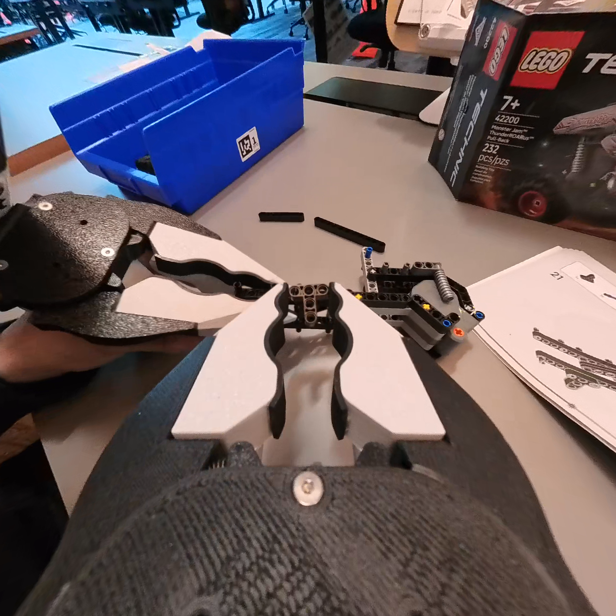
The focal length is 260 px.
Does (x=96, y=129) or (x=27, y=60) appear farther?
(x=27, y=60)

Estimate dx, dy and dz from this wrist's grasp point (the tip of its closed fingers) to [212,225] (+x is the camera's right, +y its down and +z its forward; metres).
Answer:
(-0.119, -0.087, 0.167)

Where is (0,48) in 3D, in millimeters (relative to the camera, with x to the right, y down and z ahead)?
(-2046, -1726, 1720)

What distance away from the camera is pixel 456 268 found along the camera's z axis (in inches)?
9.41

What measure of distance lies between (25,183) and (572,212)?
2.532 feet

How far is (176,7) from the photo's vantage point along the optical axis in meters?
2.349

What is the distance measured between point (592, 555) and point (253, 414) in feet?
0.638

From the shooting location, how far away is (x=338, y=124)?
42.9cm

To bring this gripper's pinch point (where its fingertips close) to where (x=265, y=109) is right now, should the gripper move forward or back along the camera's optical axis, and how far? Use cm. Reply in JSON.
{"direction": "forward", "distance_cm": 20.3}

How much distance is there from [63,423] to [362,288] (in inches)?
10.57

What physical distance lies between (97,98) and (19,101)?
622mm

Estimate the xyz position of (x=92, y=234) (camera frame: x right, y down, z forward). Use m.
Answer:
(-0.120, -0.041, 0.145)

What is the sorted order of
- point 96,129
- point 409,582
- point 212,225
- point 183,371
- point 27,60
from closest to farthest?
point 409,582, point 183,371, point 212,225, point 96,129, point 27,60

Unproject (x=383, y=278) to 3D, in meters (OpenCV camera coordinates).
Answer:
(0.059, -0.023, 0.203)

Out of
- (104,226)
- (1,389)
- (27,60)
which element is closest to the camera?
(104,226)

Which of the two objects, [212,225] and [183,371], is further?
[212,225]

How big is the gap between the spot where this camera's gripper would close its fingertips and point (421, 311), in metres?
0.078

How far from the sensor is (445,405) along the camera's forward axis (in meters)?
0.070

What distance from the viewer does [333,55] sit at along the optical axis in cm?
210.9

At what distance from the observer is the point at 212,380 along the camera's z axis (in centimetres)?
7.6

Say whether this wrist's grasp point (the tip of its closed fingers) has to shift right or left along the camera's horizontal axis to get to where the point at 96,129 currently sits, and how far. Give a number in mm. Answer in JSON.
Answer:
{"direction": "left", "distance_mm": 300}

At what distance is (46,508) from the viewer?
0.218m

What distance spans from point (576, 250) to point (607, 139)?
8.6cm

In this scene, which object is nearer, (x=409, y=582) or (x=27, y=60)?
(x=409, y=582)

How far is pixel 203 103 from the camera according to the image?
28.0cm

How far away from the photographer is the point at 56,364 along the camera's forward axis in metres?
0.167

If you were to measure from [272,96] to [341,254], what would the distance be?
0.264 m
